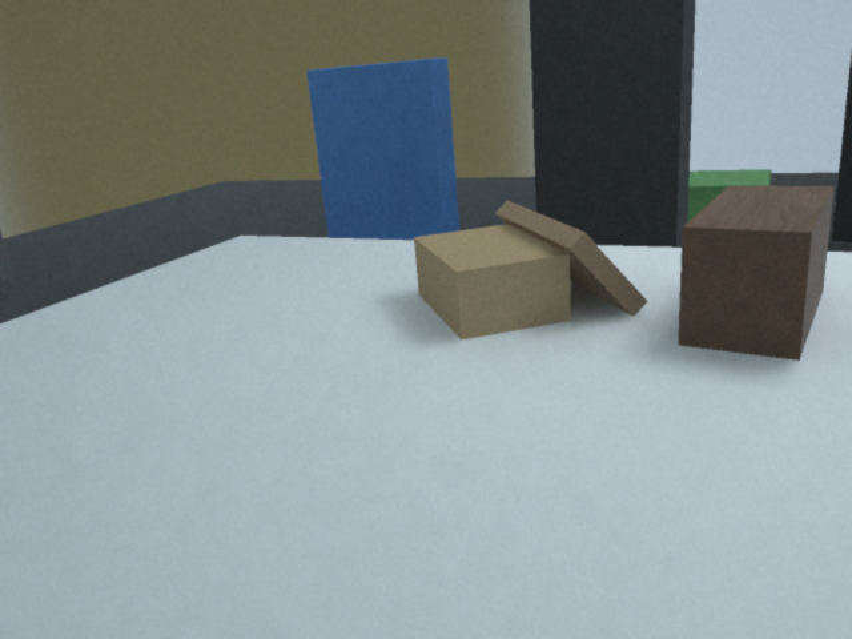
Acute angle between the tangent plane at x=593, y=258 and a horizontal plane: 89°
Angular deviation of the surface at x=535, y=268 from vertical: 0°
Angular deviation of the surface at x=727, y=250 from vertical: 0°
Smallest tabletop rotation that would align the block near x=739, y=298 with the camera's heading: 34°
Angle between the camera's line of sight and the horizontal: 19°
